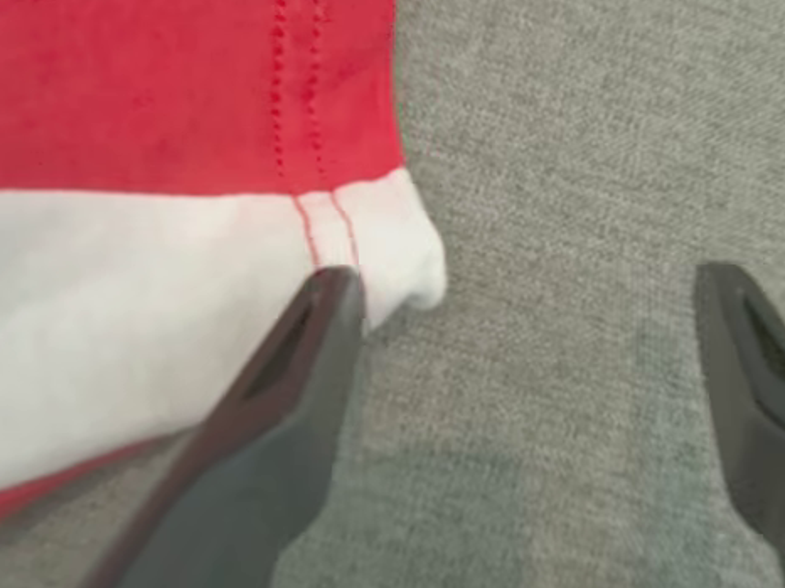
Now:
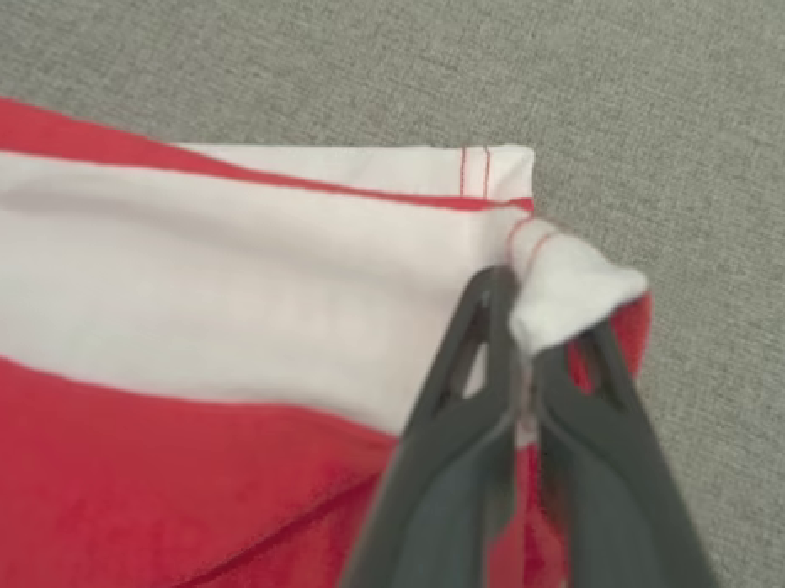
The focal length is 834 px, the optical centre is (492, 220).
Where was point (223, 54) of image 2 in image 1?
out of view
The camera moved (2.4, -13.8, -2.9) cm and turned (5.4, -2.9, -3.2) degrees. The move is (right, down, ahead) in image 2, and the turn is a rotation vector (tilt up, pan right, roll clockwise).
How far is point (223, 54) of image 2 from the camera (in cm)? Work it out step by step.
In image 1: out of view, so can't triangulate
Depth: about 21.8 cm
